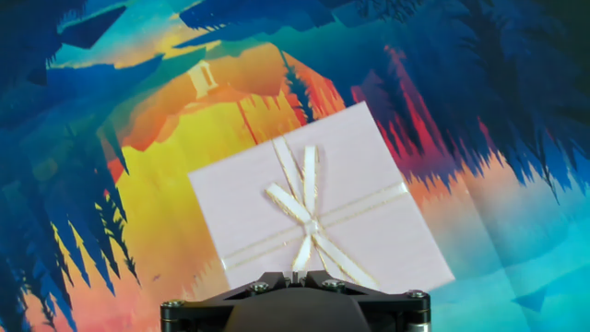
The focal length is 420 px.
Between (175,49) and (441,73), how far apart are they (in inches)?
9.98

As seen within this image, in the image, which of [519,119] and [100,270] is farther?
[519,119]

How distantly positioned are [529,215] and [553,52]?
16.2 centimetres

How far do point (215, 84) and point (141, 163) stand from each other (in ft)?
0.329

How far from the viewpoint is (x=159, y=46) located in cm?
39.1

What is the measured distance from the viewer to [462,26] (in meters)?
0.406

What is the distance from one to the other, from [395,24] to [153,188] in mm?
277

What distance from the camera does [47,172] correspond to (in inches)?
15.01

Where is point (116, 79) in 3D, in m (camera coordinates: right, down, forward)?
(-0.169, -0.086, 0.388)

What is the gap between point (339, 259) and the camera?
0.380m

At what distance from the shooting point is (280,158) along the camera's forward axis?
382 mm

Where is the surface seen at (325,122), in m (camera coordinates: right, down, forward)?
(0.026, -0.047, 0.388)

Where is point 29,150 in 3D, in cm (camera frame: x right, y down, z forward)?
(-24.5, -1.9, 38.1)

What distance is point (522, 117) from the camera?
0.404 m

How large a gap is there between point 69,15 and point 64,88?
69 millimetres

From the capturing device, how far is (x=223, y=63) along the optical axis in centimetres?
39.3

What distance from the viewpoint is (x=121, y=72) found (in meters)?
0.388

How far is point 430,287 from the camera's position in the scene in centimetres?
38.7

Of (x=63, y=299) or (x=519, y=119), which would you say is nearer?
(x=63, y=299)

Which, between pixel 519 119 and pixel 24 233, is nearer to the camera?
pixel 24 233

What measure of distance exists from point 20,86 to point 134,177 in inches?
5.29
